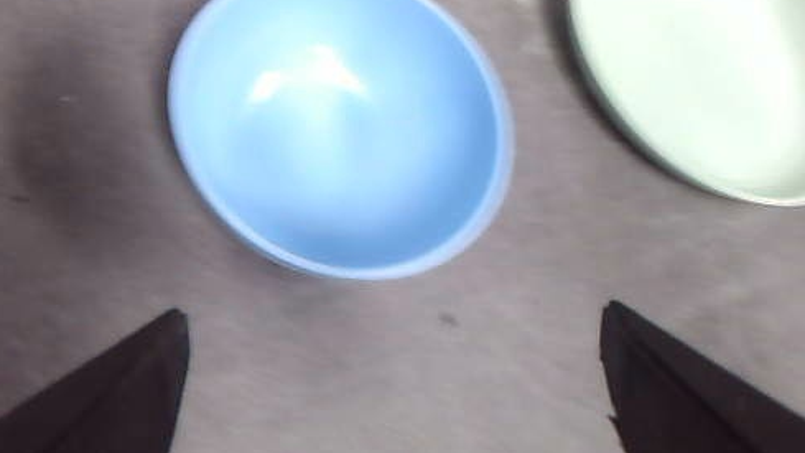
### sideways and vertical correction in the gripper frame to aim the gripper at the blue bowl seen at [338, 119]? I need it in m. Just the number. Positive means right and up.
[-0.028, -0.038]

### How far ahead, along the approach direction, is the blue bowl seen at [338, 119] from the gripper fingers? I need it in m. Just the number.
0.224

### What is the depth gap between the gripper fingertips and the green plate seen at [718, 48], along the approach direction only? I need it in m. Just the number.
0.337

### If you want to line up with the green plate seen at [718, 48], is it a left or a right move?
right

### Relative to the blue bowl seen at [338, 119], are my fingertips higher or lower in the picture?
Lower

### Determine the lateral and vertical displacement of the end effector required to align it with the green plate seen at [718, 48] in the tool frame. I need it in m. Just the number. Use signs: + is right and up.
[0.191, -0.031]

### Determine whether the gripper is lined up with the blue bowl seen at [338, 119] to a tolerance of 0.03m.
No

